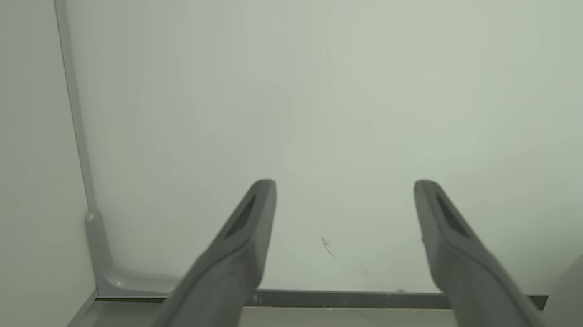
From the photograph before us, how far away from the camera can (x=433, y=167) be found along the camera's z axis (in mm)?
724

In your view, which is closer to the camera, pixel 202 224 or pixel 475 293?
pixel 475 293

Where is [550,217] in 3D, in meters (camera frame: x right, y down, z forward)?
(0.615, 0.129, 0.740)

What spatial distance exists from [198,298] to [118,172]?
2.603ft

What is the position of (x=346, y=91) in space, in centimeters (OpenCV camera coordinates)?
(11.0, -14.3, 68.8)

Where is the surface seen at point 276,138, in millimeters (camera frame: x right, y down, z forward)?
(-28, -52, 734)

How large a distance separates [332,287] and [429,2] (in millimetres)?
675

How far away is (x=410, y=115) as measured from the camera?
2.263ft

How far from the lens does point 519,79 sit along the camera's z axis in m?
0.636

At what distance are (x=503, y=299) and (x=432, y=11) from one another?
2.212 feet

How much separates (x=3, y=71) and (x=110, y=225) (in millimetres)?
377

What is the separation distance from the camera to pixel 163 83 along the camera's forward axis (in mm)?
720

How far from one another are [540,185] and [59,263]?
1.002 m

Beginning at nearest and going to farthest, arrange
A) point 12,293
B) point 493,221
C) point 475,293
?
1. point 475,293
2. point 12,293
3. point 493,221

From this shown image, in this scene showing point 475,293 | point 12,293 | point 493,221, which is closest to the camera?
point 475,293

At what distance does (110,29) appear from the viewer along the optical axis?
2.285 ft

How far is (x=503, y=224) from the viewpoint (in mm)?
758

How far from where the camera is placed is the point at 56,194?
70.5 centimetres

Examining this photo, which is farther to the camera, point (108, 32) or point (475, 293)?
point (108, 32)

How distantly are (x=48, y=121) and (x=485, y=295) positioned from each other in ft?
2.536

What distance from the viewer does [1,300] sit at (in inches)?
23.08

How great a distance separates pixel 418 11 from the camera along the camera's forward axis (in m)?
0.619
